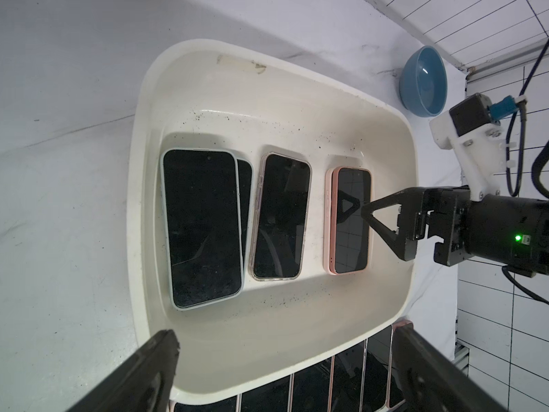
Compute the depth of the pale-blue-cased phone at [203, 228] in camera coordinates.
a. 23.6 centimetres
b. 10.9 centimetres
a. 23.6 centimetres
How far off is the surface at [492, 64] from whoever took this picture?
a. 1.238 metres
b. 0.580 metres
b. 0.580 metres
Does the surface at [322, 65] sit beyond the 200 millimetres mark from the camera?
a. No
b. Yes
b. Yes
